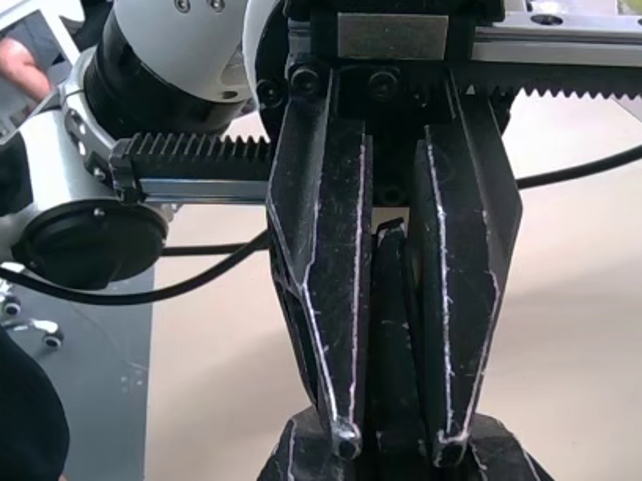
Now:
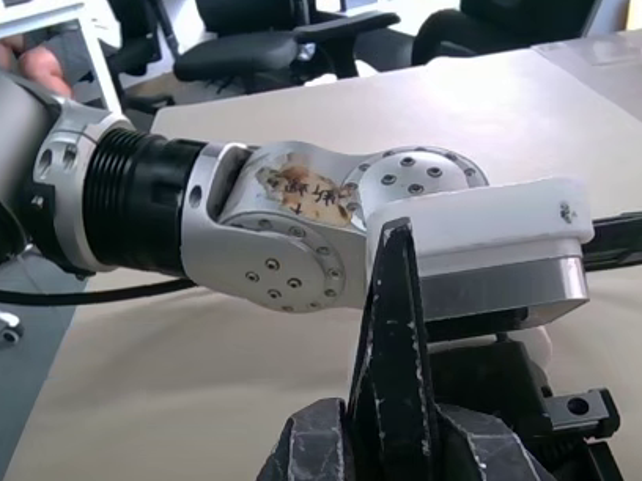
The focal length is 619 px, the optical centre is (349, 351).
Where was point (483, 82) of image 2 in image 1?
hidden
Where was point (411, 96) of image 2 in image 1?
hidden
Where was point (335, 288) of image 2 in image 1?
hidden
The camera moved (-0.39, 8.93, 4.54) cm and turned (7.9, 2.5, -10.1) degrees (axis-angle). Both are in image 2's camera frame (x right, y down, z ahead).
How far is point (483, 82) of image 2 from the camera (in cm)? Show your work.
Same point in image 1: hidden, so can't triangulate
Depth ~ 58.1 cm
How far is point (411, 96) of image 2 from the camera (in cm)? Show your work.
Same point in image 1: hidden, so can't triangulate
Depth ~ 56.9 cm
